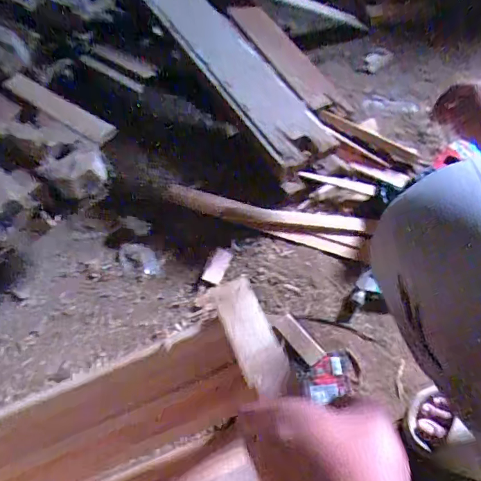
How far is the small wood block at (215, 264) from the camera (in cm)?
91.3
